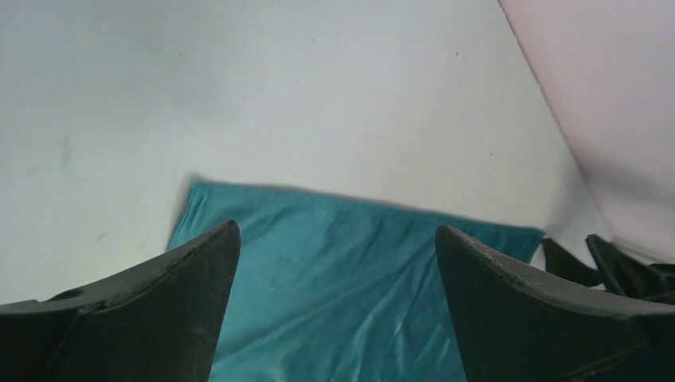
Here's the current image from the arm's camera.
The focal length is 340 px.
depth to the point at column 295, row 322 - 25.7 centimeters.
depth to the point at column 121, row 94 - 14.6 centimeters.
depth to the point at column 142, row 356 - 7.8 centimeters.
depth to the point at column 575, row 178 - 48.9 centimeters.
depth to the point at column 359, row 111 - 22.3 centimeters.
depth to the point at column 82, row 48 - 13.4 centimeters.
